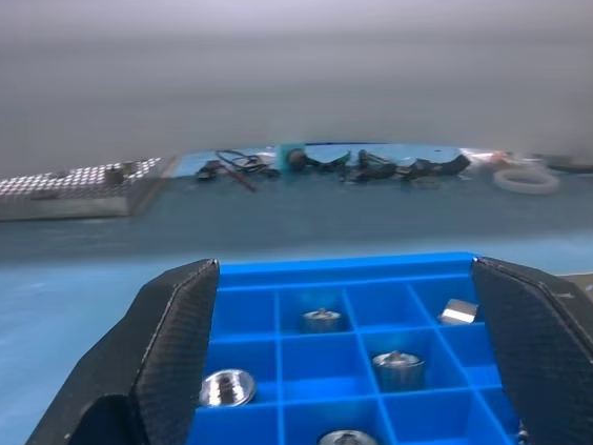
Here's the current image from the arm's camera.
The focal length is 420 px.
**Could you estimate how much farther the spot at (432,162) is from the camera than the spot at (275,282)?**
44.5 cm

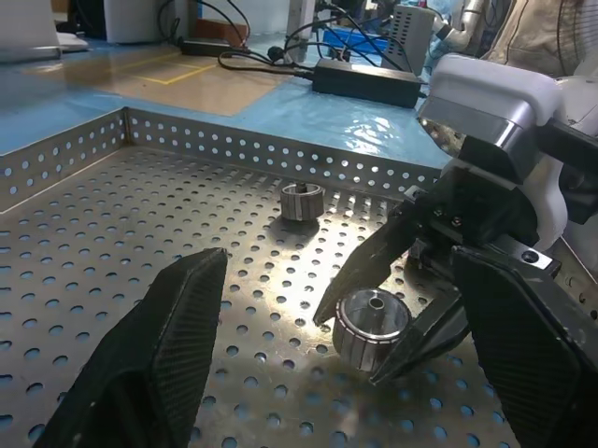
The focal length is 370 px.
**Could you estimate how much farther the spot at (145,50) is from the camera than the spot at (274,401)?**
63.9 cm

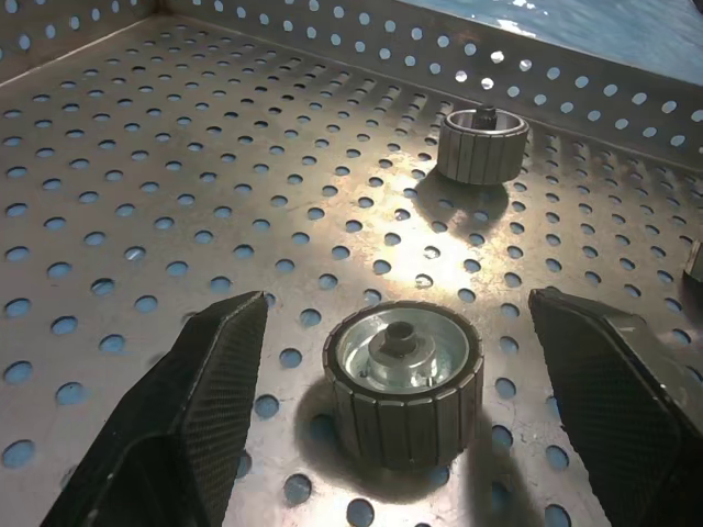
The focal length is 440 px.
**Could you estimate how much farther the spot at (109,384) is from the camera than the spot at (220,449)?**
4.0 cm

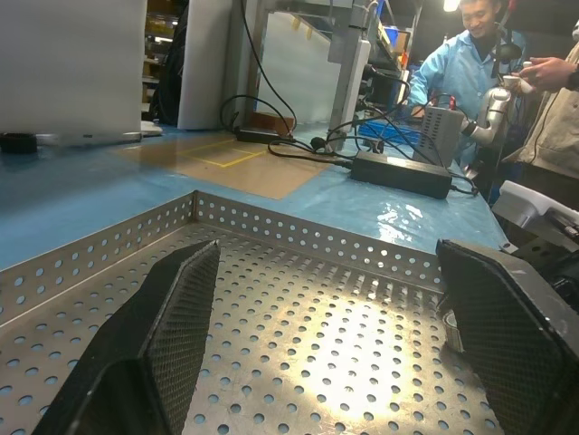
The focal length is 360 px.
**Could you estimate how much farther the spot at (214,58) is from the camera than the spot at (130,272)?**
62.9 cm

